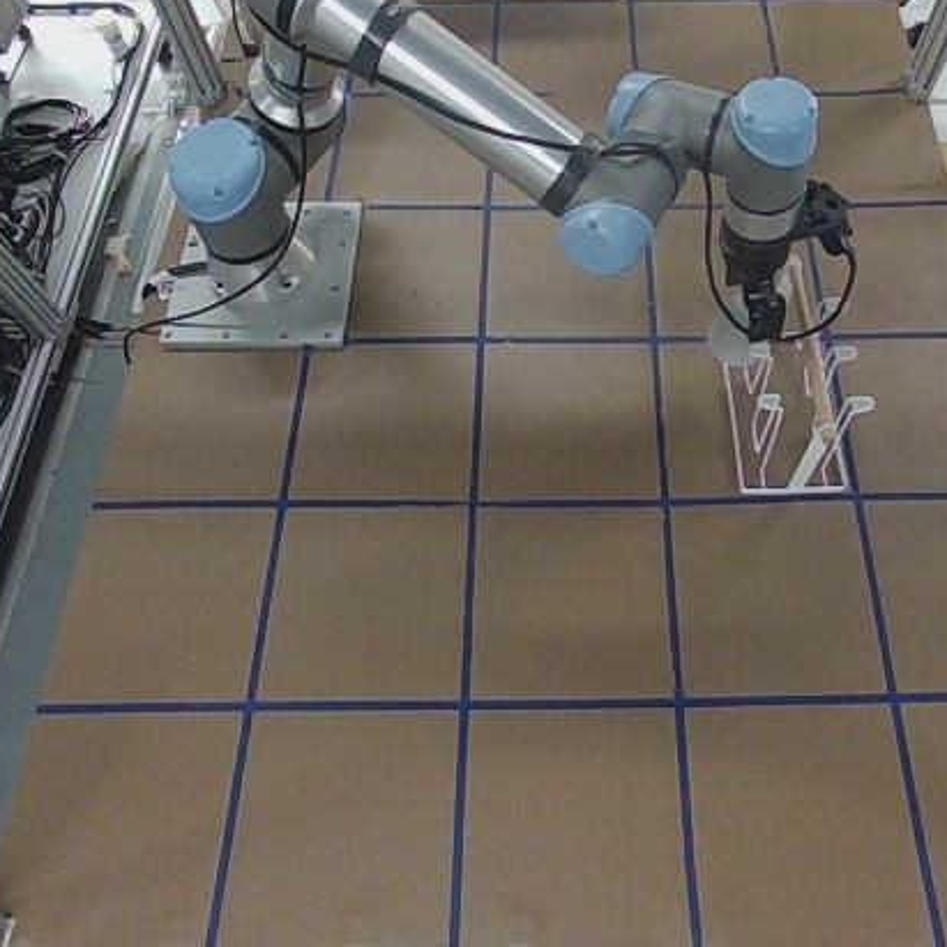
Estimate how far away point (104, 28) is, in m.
2.423
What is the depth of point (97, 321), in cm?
215.4
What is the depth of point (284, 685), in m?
0.957
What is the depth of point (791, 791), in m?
0.899
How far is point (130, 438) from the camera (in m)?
1.107
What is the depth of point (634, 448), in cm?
109.7
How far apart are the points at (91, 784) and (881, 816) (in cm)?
83.5
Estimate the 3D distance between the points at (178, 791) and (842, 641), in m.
0.745
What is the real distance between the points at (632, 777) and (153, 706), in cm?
53.4
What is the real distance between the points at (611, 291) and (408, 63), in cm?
56.5
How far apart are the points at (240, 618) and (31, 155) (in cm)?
180.1
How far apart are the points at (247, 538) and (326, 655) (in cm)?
18.0
